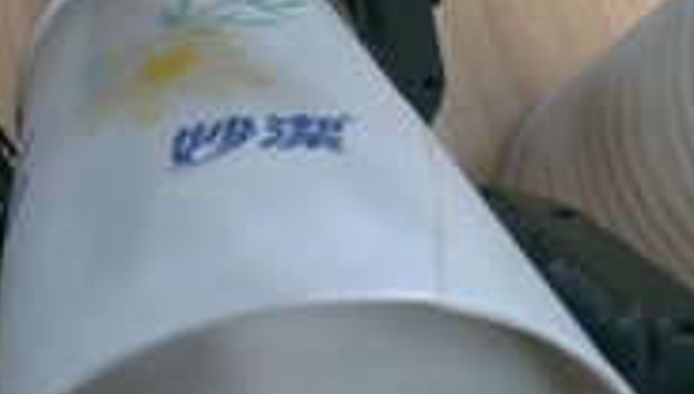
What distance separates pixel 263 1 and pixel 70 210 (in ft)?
0.108

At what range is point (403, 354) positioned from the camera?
2.70 inches

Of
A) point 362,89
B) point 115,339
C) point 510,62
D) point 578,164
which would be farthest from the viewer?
point 510,62

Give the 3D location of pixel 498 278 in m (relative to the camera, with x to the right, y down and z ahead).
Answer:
(0.011, 0.006, 0.064)

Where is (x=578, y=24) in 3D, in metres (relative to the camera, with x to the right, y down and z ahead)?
(0.059, -0.045, 0.234)

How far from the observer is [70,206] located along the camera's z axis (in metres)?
0.069

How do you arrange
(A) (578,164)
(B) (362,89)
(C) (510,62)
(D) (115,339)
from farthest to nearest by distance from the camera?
(C) (510,62)
(A) (578,164)
(B) (362,89)
(D) (115,339)

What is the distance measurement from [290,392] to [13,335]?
23 millimetres

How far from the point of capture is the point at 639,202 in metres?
0.162

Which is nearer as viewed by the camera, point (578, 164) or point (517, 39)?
point (578, 164)

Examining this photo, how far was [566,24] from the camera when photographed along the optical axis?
0.233 metres

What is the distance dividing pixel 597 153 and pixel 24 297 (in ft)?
0.433

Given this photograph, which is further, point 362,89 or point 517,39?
point 517,39

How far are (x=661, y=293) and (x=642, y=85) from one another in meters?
0.087

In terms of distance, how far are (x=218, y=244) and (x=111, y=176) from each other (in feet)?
0.050

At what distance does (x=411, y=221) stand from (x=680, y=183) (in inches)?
3.93

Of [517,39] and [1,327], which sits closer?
[1,327]

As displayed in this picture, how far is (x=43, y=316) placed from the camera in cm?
6.1

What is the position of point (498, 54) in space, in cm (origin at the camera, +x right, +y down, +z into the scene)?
(3.8, -3.7, 22.6)

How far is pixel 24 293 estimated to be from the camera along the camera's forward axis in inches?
2.54

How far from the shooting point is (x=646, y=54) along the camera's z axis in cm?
16.2

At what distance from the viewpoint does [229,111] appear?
71mm

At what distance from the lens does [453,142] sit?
0.216 metres
